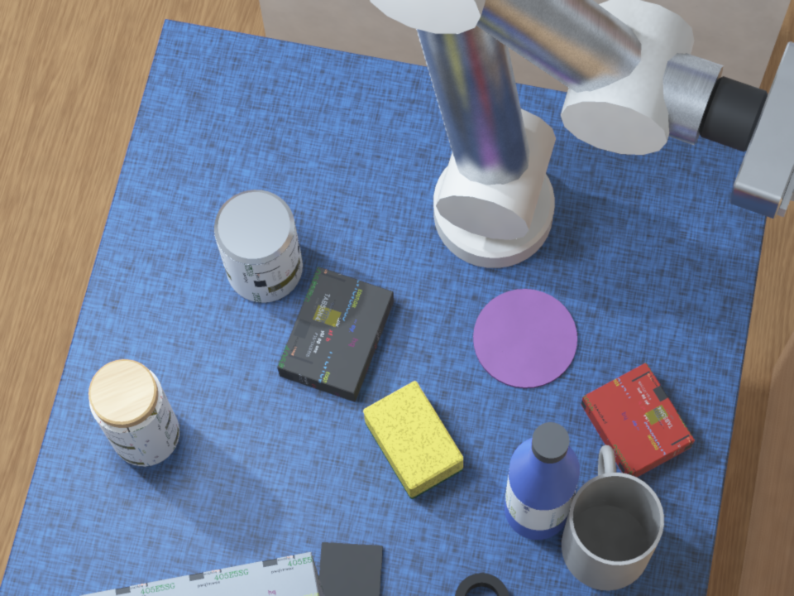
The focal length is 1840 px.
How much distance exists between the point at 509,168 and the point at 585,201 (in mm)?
187

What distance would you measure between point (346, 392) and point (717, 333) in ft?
1.176

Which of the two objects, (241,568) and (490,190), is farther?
(490,190)

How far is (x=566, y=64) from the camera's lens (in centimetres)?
143.7

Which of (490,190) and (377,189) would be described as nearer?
(490,190)

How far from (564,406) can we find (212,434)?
1.087 feet

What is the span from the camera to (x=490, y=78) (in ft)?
4.871

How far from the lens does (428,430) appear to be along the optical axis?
168.1cm

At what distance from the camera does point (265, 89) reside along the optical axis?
6.067ft

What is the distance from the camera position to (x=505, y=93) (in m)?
1.525

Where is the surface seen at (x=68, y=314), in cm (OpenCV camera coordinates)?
(-45.5, 2.2, 254.5)

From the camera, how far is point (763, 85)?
2.640 m

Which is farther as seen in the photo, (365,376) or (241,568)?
(365,376)

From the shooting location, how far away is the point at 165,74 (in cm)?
185.8

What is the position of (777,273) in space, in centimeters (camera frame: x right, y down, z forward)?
(52.5, -3.4, 254.1)

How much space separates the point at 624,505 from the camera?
167.5 centimetres

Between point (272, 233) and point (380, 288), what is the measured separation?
0.127m
